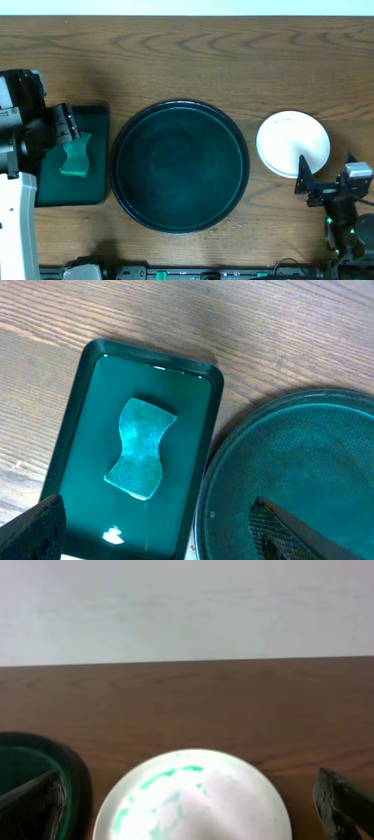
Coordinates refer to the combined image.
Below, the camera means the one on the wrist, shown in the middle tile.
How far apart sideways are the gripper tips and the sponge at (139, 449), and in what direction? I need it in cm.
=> left: 2.3 cm
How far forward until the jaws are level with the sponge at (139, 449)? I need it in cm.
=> 20.3 cm
